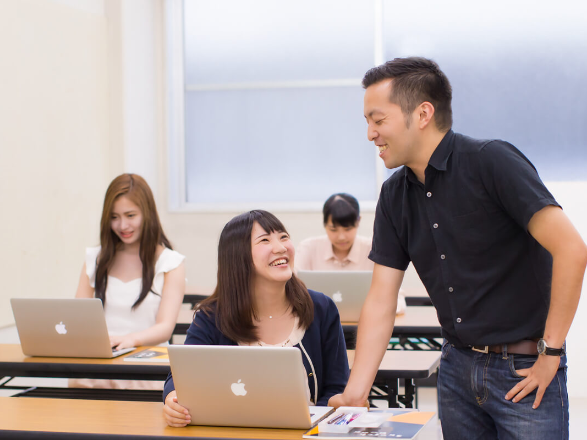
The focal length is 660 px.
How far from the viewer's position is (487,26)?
484 centimetres

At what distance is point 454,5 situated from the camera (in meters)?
4.89

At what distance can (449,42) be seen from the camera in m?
4.91

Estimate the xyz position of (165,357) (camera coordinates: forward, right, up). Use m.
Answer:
(2.35, -0.46, -0.49)

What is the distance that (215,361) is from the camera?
1.48 m

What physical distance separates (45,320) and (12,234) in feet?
4.98

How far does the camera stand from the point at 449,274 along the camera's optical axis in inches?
60.0

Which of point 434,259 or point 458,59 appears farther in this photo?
point 458,59

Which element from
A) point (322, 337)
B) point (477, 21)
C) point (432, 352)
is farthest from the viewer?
point (477, 21)

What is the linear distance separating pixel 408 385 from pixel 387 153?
115cm

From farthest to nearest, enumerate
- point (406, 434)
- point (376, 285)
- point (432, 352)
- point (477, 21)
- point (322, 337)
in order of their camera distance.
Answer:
point (477, 21) > point (432, 352) > point (322, 337) > point (376, 285) > point (406, 434)

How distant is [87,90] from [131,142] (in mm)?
526

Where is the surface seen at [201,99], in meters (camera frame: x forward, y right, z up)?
(5.32, -0.74, 0.98)

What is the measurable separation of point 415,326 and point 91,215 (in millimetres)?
2516

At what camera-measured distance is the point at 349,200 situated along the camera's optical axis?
3646 millimetres

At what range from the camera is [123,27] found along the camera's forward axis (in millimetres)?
4762

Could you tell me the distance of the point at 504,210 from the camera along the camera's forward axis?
1.46 meters

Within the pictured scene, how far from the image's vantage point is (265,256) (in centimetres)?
195

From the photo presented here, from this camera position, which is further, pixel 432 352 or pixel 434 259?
pixel 432 352

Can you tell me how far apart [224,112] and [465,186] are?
3987mm

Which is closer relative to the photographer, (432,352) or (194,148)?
(432,352)

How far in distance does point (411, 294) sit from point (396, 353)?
149cm

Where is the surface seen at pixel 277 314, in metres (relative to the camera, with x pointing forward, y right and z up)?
(2.00, -0.05, -0.29)
